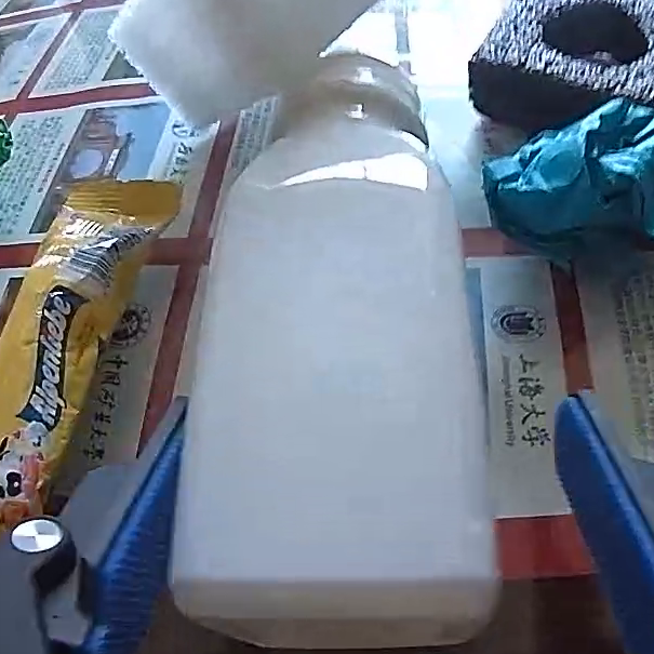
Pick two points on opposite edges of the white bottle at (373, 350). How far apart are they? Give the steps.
Real span ≈ 4.6 cm
Opposite edges: (197, 350), (476, 350)
Apparent span = 476 − 197 = 279 px
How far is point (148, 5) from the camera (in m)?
0.172
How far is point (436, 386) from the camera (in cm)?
9.9
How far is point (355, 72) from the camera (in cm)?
16.2
